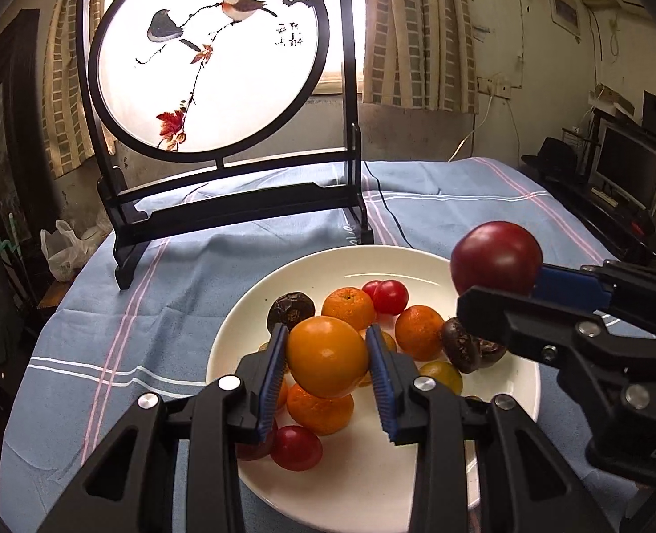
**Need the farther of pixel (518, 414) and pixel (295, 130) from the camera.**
Pixel (295, 130).

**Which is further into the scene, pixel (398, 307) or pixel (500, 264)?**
Pixel (398, 307).

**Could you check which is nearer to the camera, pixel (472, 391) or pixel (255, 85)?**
Pixel (472, 391).

